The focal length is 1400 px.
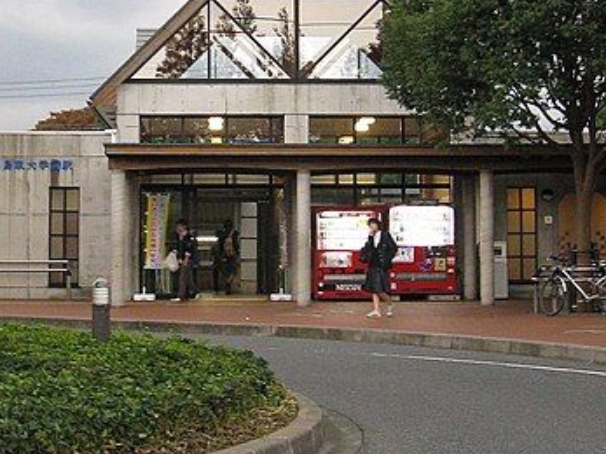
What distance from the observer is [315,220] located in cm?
3022

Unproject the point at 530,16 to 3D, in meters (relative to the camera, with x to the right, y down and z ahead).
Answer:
(3.90, -3.62, 23.94)

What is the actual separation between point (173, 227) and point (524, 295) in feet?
26.7

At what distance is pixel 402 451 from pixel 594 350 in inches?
320

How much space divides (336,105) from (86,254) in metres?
7.08

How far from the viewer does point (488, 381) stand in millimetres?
14318

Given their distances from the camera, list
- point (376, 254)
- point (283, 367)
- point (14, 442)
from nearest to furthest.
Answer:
1. point (14, 442)
2. point (283, 367)
3. point (376, 254)

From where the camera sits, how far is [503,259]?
31.4 meters

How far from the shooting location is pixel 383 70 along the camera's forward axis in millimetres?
28364

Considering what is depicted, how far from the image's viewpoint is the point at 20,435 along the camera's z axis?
7.61 m

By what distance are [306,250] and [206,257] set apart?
3226mm

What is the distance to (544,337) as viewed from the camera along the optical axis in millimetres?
19373

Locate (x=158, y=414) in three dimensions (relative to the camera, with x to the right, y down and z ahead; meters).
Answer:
(-0.89, 1.14, 8.66)

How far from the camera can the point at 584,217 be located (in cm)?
2656

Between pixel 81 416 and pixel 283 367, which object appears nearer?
pixel 81 416

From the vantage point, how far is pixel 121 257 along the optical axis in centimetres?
2942

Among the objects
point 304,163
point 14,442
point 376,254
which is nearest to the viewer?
point 14,442

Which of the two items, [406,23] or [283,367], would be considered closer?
[283,367]

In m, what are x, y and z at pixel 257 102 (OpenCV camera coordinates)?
(-0.97, -2.66, 29.70)

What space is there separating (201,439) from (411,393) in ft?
15.3

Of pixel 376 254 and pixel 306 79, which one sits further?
pixel 306 79

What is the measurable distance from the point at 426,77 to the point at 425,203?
5530mm

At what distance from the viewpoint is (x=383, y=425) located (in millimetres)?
10954
